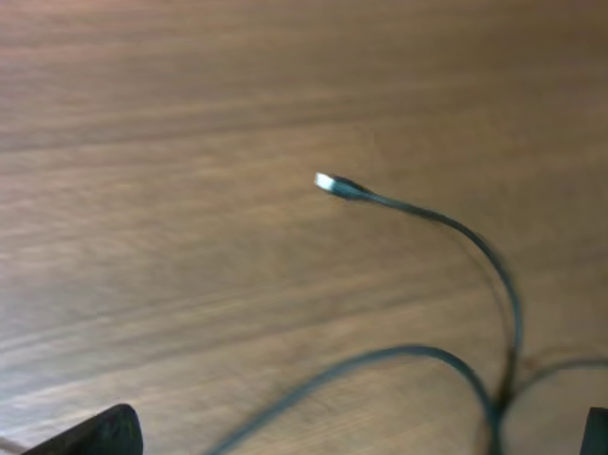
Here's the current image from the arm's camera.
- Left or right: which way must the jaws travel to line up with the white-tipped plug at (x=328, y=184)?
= left
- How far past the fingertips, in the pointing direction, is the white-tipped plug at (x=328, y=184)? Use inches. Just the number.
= 7.4
